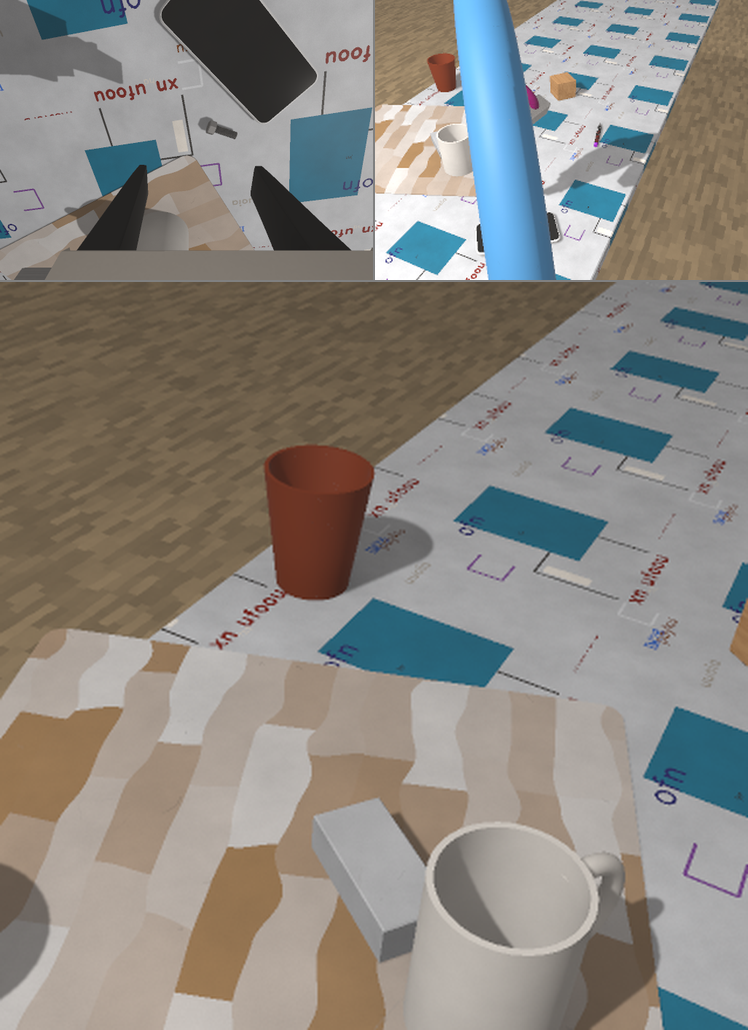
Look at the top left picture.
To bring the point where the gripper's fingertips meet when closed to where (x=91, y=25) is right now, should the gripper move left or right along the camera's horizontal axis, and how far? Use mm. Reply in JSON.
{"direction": "left", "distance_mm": 89}

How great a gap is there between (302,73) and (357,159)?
0.401 ft

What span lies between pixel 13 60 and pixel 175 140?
0.17 meters

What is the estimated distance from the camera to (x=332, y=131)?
0.23m

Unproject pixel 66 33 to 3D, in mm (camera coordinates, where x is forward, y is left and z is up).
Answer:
(200, 104, 92)

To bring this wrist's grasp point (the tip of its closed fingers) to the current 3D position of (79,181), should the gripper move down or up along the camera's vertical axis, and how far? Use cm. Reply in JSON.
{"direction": "down", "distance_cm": 2.7}

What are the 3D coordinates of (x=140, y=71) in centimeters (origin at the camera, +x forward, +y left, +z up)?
(21.2, 4.3, 6.4)

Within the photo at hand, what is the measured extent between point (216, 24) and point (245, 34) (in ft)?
0.09

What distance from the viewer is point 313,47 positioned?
0.664 feet

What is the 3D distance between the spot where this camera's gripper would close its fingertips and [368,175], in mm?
242

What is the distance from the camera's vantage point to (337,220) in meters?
0.28

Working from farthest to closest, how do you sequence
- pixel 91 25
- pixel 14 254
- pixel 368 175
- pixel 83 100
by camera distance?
pixel 14 254, pixel 368 175, pixel 83 100, pixel 91 25

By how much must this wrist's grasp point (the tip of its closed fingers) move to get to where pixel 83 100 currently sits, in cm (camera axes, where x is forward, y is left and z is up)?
(10.9, 10.7, 5.9)

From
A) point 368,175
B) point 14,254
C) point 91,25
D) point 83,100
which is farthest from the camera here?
point 14,254

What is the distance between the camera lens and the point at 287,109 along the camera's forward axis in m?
0.23

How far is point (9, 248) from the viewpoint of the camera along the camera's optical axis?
30.6 cm

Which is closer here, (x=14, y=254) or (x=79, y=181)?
(x=79, y=181)

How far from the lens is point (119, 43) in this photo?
0.664 ft

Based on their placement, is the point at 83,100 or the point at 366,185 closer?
the point at 83,100

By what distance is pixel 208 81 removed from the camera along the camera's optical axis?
215 mm

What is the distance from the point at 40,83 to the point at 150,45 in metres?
0.11

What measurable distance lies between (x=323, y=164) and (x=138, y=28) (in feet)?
0.76

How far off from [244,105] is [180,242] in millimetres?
160

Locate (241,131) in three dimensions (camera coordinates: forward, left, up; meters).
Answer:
(0.235, -0.056, 0.009)

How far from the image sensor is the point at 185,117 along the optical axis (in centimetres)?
23.0

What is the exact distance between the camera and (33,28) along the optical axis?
7.81 inches

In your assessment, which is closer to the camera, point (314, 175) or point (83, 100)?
point (83, 100)
